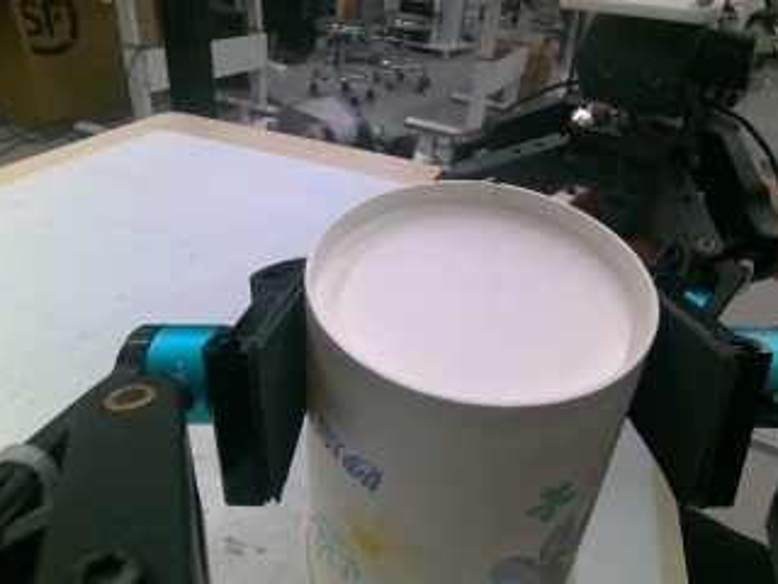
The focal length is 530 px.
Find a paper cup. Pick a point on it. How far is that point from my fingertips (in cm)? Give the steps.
Where the fingertips would meet: pixel (458, 326), depth ≈ 11.4 cm
Paper cup: pixel (482, 298), depth ≈ 8.9 cm
Ahead = object depth − fingertip depth = 8.9 − 11.4 = -2.5 cm
Right of the fingertips ≈ 0.2 cm
Down from the fingertips ≈ -0.6 cm
Straight-line distance = √(ahead² + right² + down²) = √((-2.5)² + 0.2² + (-0.6)²) = 2.6 cm
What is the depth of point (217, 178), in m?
0.48
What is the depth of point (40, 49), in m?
2.04
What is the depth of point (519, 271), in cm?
9.4
